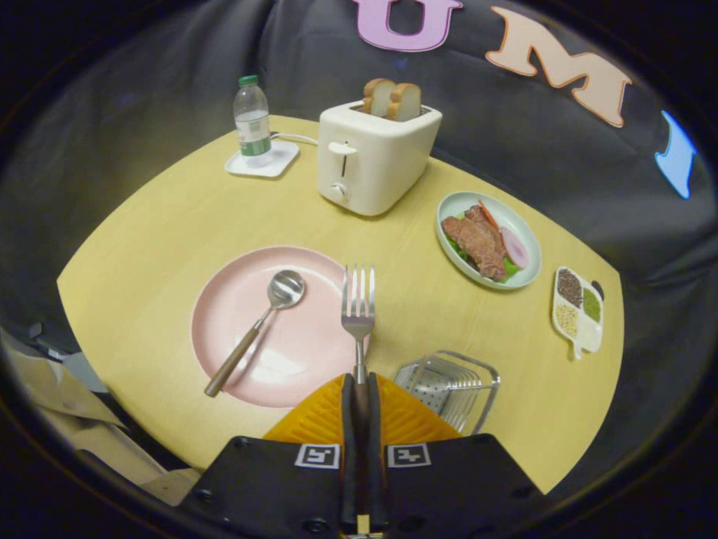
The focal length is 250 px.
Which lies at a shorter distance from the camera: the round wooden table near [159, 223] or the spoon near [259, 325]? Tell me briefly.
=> The spoon, it seems.
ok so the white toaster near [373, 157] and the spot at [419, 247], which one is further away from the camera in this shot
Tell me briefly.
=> It would be the spot at [419, 247].
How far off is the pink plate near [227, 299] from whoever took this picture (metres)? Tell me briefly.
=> I'd say 0.281 meters.
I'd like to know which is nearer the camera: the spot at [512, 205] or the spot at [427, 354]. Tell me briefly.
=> The closer one is the spot at [427, 354].
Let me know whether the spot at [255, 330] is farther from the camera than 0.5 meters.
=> no
